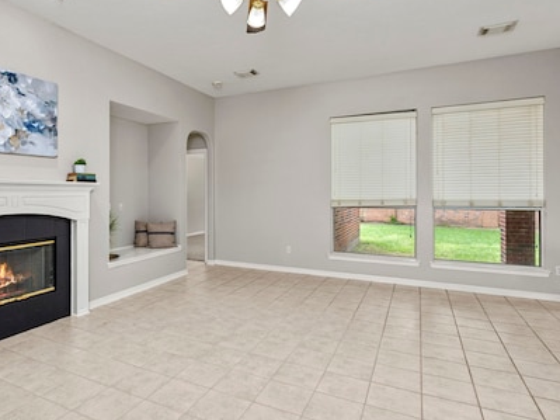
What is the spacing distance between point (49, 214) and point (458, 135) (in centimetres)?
504

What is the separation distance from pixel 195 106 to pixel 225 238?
2.32 m

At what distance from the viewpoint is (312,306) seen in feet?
14.1

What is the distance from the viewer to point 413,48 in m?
4.51

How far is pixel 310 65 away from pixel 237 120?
5.91 ft

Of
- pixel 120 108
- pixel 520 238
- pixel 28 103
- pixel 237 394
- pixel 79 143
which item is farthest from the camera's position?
pixel 520 238

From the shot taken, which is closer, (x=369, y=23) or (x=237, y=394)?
(x=237, y=394)

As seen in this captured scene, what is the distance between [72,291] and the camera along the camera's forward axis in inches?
139

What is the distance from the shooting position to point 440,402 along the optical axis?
2.53m

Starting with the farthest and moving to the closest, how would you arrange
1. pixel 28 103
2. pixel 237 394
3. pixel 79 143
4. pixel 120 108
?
pixel 120 108, pixel 79 143, pixel 28 103, pixel 237 394

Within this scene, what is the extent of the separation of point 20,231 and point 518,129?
18.8 ft

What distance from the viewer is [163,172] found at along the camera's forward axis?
561 cm

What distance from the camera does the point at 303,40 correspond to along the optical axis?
13.1ft

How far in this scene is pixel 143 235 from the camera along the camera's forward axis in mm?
5378

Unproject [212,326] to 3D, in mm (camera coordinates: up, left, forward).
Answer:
(-1117, 684, 3514)

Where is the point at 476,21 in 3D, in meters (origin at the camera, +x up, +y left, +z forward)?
(1.86, -1.86, 3.92)

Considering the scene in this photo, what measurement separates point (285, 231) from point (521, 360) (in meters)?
3.39

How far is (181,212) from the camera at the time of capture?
5580 millimetres

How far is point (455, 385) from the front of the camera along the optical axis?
277 centimetres

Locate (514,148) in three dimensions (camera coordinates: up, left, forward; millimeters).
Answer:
(782, -2775, 5083)

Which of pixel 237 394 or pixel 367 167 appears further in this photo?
pixel 367 167

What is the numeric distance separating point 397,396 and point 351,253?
3380 millimetres

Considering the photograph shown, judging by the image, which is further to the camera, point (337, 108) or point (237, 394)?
point (337, 108)
